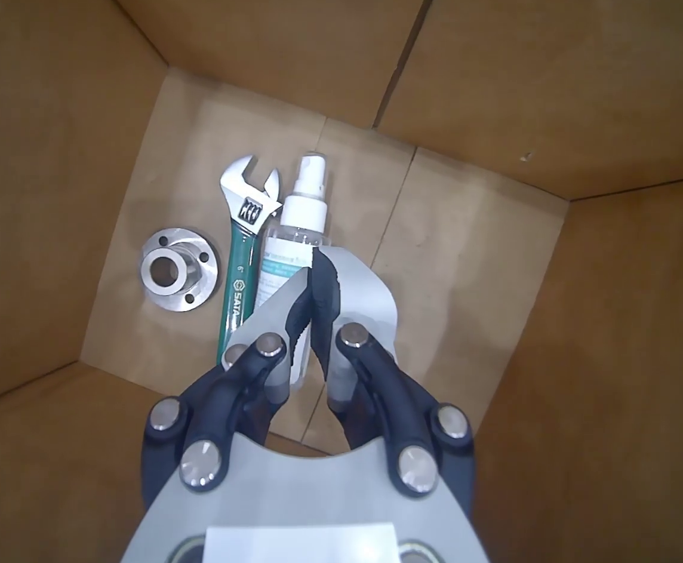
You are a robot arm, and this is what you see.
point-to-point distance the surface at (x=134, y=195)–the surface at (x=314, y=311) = 16.5 cm
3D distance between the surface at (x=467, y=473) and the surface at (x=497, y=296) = 16.0 cm
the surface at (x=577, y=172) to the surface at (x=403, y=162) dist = 9.8 cm
